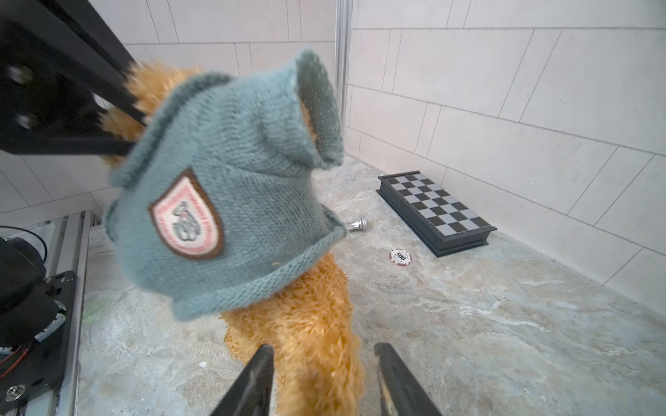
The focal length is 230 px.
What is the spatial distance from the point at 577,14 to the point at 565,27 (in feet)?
0.051

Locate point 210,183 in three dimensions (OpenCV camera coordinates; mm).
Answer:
(-44, -15, 92)

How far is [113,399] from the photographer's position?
273 mm

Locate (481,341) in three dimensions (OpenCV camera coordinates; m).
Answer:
(0.225, 0.153, 0.326)

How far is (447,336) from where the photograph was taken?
0.331 m

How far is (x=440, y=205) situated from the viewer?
1.678ft

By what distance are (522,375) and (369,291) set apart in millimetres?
212

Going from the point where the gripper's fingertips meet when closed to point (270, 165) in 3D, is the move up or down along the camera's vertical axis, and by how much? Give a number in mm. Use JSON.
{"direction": "up", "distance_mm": 72}

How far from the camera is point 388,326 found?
0.341 metres

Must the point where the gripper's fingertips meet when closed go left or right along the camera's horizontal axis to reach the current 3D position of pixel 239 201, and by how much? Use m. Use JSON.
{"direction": "left", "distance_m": 0.032}

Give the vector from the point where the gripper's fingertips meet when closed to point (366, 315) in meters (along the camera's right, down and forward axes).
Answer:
(0.070, 0.079, 0.261)

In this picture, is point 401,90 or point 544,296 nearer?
point 544,296

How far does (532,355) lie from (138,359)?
524 mm

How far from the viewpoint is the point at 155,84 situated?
4.34 inches

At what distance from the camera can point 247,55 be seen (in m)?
0.597

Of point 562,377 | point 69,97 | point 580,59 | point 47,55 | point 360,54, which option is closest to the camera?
point 47,55

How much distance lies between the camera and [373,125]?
0.727 meters

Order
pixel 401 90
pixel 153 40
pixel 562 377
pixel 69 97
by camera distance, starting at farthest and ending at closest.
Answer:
pixel 401 90, pixel 153 40, pixel 562 377, pixel 69 97

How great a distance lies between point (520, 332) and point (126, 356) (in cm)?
54.7

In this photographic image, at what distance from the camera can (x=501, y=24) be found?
0.420 m

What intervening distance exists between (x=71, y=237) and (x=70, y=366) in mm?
305

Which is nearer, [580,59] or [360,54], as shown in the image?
[580,59]

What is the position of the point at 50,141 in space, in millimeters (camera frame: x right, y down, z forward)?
(-130, -38, 113)

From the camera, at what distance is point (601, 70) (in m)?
0.349

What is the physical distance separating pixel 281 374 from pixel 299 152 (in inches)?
4.13

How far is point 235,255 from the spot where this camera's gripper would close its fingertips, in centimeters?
5.3
